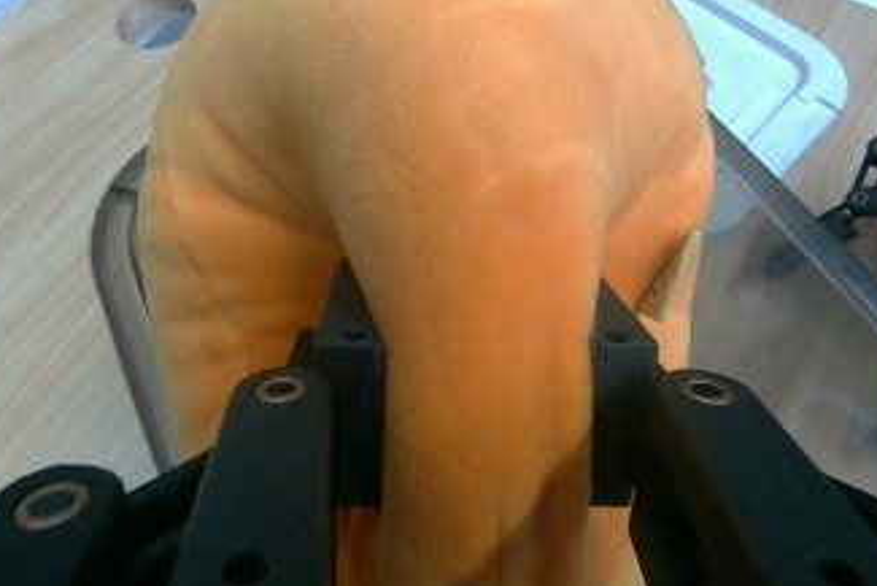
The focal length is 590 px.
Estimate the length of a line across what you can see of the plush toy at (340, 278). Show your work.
Actual span ≈ 10.8 cm
Edges: (147, 278), (694, 278)
Span in pixels = 694 − 147 = 547 px
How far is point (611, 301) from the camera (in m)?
0.092
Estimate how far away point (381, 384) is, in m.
0.079
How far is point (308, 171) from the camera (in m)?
0.089
